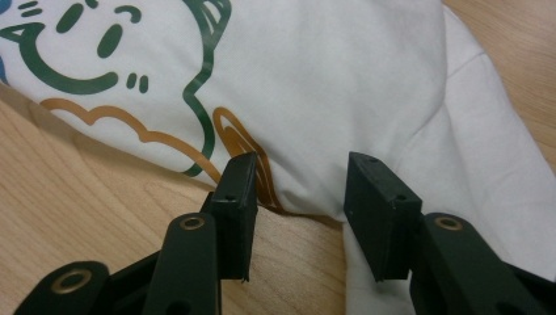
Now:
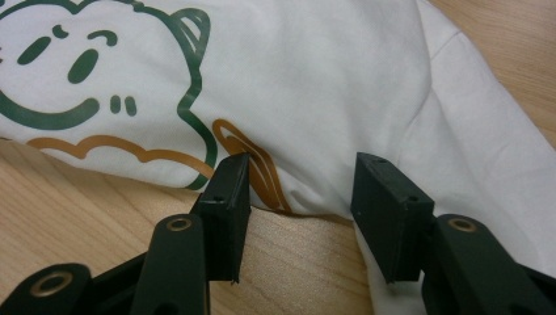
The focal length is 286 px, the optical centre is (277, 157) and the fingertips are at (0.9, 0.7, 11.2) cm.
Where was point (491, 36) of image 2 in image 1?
[517, 60]
